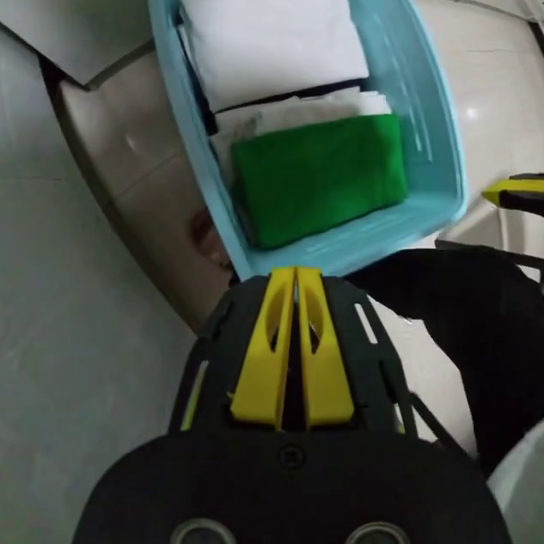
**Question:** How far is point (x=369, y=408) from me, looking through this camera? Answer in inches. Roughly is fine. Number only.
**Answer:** 2

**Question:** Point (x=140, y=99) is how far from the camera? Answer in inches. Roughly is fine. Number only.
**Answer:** 19

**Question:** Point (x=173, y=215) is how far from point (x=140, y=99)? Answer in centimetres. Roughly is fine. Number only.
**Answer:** 33

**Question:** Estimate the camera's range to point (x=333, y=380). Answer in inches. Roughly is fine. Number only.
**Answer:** 3

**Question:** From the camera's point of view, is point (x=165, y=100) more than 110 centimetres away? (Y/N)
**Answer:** N

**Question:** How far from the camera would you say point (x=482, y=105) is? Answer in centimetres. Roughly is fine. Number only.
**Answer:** 62

